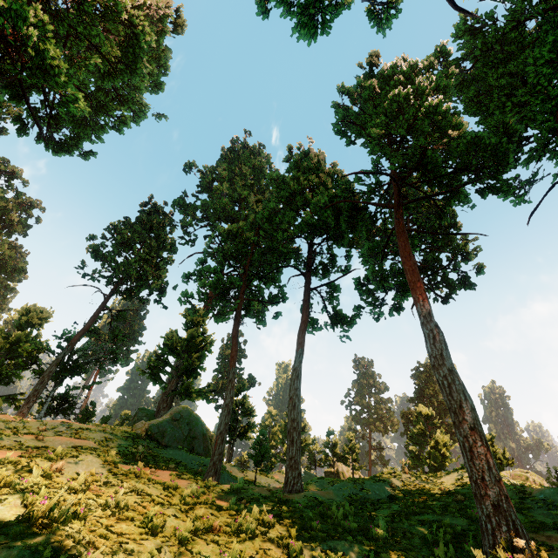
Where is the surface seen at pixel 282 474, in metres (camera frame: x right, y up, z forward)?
(0.45, -22.69, 32.34)

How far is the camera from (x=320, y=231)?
20.3m

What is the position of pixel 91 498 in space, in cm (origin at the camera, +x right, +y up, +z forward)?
(-479, -562, 715)

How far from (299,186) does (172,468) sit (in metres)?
22.1

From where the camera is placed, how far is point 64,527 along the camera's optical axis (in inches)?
193

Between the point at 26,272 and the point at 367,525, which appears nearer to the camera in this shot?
the point at 367,525

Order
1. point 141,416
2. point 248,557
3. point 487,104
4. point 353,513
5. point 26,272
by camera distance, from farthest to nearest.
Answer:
point 26,272 > point 141,416 > point 487,104 > point 353,513 > point 248,557

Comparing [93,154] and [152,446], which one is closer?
[152,446]

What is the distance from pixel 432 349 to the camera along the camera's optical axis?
33.0 feet

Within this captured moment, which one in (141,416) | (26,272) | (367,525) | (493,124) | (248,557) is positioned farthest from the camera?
(26,272)

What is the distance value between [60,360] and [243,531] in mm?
26979

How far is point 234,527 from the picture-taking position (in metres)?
7.25

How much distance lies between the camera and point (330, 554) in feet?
23.4

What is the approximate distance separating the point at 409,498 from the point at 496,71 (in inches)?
1087

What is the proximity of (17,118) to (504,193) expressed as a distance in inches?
1378

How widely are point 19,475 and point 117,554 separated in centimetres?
449

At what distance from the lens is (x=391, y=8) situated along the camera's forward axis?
22.6 ft

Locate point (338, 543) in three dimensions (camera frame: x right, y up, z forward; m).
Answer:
(1.64, -7.25, 7.65)

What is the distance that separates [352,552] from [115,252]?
3410 cm

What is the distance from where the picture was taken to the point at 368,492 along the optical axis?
44.0ft

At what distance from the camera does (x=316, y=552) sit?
7.20 m

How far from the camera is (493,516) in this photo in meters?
7.07

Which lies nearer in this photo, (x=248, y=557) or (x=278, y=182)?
(x=248, y=557)
